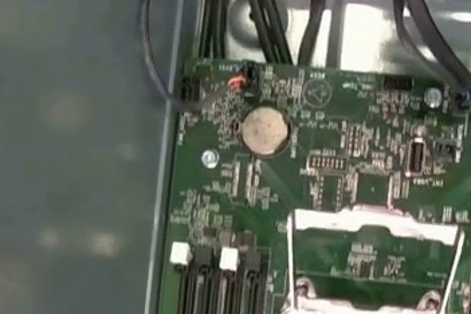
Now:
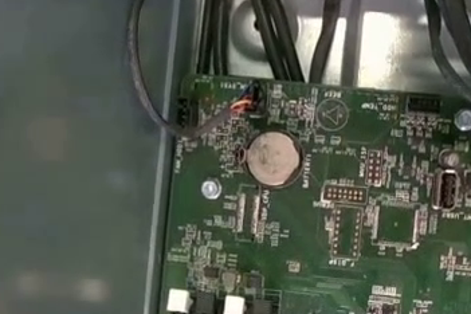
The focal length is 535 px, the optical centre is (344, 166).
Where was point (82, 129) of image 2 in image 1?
[102, 94]
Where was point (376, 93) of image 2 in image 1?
[355, 74]
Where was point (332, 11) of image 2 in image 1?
[317, 3]
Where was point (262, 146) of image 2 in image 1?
[255, 120]
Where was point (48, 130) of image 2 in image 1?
[76, 90]
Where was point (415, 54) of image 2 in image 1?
[391, 42]
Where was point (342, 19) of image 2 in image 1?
[328, 11]
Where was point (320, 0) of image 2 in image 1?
out of view
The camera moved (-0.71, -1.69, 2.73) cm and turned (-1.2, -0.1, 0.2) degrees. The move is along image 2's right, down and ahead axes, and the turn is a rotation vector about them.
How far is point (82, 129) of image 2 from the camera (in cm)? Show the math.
Same point in image 1: (102, 94)
Lens distortion: small
With the camera's turn undone = (102, 94) rotated by (1.2, 0.1, -0.2) degrees = (102, 83)
Parallax in y = 83 - 129 = -46 px
Pixels from centre = 83 - 166 = -83 px
Depth = (focal length * move down - pixels from centre * move ahead) / parallax = (535 * (-1.69) - (-83) * 2.73) / (-46) = (-904.15 - (-226.59)) / (-46) = -677.56 / (-46) = 14.7 cm
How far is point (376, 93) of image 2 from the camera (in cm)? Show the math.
Same point in image 1: (355, 74)
Lens distortion: small
With the camera's turn undone = (355, 74) rotated by (1.2, 0.1, -0.2) degrees = (356, 62)
Parallax in y = 62 - 93 = -31 px
Pixels from centre = 62 - 166 = -104 px
Depth = (focal length * move down - pixels from centre * move ahead) / parallax = (535 * (-1.69) - (-104) * 2.73) / (-31) = (-904.15 - (-283.92)) / (-31) = -620.23 / (-31) = 20.0 cm
